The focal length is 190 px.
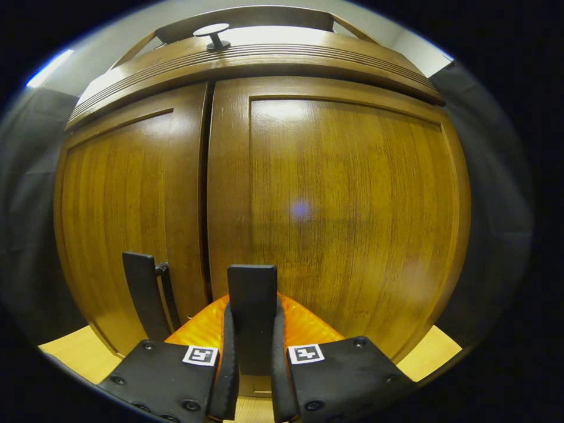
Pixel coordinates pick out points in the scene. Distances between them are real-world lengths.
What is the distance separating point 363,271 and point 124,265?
200 millimetres

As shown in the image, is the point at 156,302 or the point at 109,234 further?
the point at 109,234

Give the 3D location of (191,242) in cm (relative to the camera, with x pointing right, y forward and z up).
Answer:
(-7.5, 14.1, -3.0)

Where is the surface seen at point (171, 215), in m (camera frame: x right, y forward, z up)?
(-0.093, 0.140, -0.004)

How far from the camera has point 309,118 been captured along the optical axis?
0.141m

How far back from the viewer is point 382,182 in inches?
5.69

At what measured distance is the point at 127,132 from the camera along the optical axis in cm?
13.4

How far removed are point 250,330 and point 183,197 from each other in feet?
0.416

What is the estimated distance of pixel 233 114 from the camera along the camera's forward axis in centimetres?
13.8

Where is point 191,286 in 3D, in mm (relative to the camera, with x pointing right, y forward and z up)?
(-78, 140, -77)

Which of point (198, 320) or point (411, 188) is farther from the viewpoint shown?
point (411, 188)

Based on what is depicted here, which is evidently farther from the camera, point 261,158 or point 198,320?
point 261,158

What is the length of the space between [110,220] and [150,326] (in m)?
0.133

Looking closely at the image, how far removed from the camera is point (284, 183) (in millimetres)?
143

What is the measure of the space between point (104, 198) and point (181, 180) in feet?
0.361

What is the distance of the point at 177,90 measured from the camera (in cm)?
13.5

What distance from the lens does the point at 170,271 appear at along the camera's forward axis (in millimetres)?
140

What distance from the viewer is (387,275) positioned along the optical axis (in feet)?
0.486

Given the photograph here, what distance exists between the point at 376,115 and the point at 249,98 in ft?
0.385

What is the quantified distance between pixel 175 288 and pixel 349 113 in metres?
0.242

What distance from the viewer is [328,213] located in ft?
0.474
